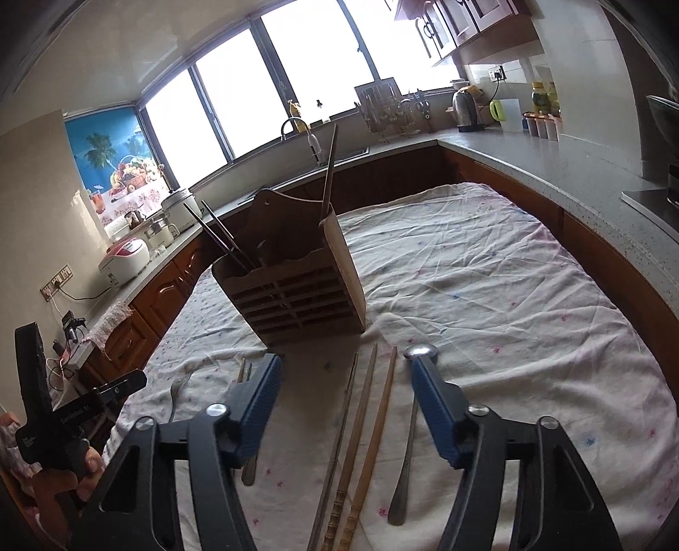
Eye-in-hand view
The point at column 249, row 168 — depth, in inches?
Roughly 68.4 inches.
Work out whether the spoon at column 410, row 441 or the point at column 441, row 248 is the more distant one.
The point at column 441, row 248.
From the point at column 472, row 363, how far is the spoon at column 410, row 441, in inches?
Roughly 3.6 inches.
